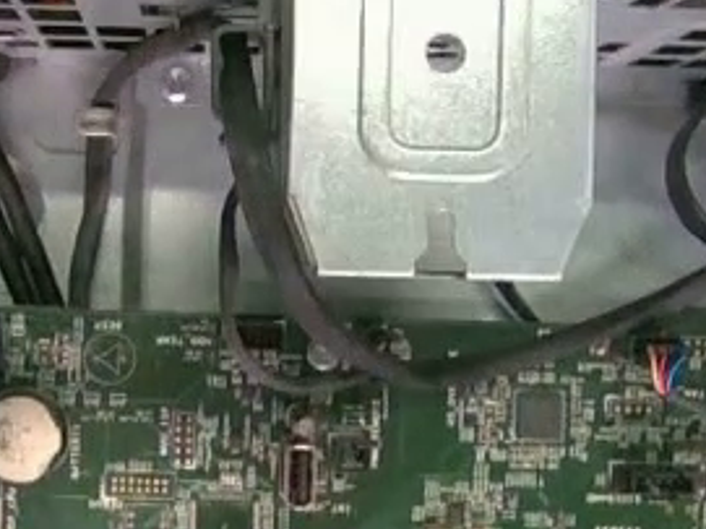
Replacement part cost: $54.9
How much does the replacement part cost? The replacement part costs $54.9.
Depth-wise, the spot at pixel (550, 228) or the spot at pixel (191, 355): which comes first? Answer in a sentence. In the depth comparison of the spot at pixel (550, 228) and the spot at pixel (191, 355), the closer one is the spot at pixel (550, 228).
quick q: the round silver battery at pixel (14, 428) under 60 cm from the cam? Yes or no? yes
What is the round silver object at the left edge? It is a coin cell battery on the circuit board.
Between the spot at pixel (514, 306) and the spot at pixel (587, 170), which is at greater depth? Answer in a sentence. When the spot at pixel (514, 306) and the spot at pixel (587, 170) are compared by camera distance, the farther is the spot at pixel (514, 306).
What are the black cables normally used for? Carrying power or signals
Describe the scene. The photo shows the inside of an electronic device with a metal casing. A green circuit board covered in small components runs along the bottom, and dark cables pass over it. A shiny metal bracket or cover sits at the top, near some vent holes.
